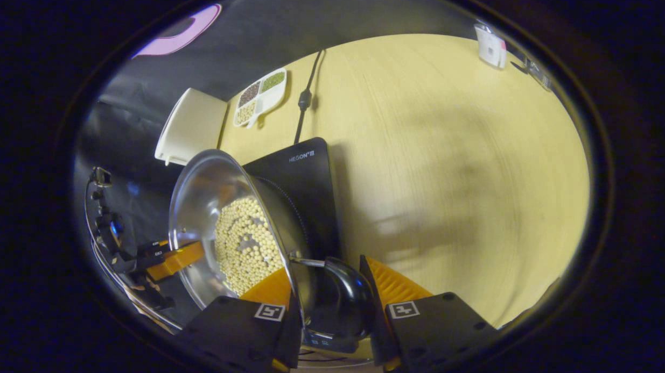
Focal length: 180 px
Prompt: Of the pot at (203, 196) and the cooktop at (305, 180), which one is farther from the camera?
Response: the pot

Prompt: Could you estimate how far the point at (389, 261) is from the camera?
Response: 14.3 cm

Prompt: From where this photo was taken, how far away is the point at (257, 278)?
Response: 19.8 cm

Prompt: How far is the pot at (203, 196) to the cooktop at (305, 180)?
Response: 20.5 cm

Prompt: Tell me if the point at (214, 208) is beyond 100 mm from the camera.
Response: yes

